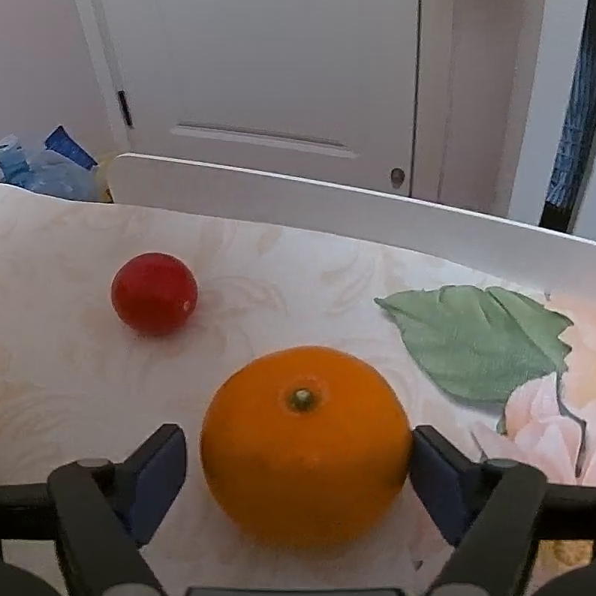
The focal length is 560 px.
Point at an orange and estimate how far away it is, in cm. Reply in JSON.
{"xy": [305, 443], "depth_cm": 12.0}
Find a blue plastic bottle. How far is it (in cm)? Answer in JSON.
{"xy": [39, 165], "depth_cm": 93.2}
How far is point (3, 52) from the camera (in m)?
1.016
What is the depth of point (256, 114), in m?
1.251
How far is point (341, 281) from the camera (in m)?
0.210
